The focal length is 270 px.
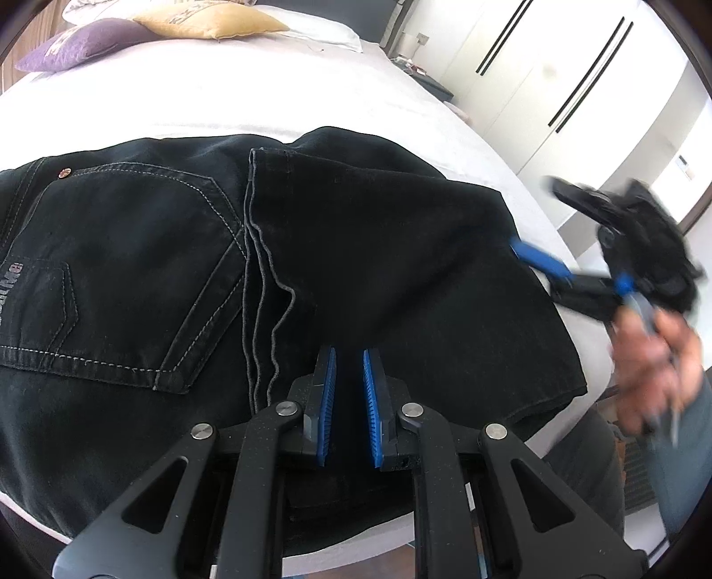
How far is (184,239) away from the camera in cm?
12.9

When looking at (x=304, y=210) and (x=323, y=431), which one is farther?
(x=304, y=210)

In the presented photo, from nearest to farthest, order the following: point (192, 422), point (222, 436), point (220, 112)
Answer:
1. point (222, 436)
2. point (192, 422)
3. point (220, 112)

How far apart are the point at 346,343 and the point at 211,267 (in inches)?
3.20

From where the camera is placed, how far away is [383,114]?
15.48 inches

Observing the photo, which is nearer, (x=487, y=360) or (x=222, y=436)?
(x=222, y=436)

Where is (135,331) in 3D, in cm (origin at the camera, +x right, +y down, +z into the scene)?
(-10.0, 2.0, 9.7)

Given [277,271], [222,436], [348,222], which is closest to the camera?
[222,436]

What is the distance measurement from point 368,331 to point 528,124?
5.281 feet

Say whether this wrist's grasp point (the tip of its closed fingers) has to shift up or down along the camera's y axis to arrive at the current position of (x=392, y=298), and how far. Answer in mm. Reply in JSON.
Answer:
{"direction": "up", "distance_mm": 28}

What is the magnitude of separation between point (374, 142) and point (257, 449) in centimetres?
23.4

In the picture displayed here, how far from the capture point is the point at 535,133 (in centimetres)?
102.4

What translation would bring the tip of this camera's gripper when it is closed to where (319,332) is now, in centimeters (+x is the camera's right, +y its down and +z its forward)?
(-1.5, -1.2, 0.6)

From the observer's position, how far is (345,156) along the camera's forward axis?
195 millimetres

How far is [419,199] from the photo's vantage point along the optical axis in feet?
0.607

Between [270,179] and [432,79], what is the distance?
2194mm

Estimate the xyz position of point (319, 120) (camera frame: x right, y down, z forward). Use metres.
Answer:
(-0.037, -0.208, 0.293)

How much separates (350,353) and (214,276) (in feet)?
0.264

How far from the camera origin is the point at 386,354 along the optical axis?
143mm

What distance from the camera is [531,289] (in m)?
0.187

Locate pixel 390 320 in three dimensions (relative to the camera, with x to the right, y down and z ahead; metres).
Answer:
(0.023, 0.019, 0.153)

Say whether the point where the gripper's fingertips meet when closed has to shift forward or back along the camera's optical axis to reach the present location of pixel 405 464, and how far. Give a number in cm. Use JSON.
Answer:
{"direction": "back", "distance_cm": 6.6}

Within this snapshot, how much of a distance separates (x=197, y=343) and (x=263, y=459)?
0.075 metres

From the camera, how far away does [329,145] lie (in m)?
0.195

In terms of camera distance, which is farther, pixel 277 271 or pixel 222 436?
pixel 277 271

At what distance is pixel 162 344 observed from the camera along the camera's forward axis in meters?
0.102

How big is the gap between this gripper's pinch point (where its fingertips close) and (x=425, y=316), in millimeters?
57
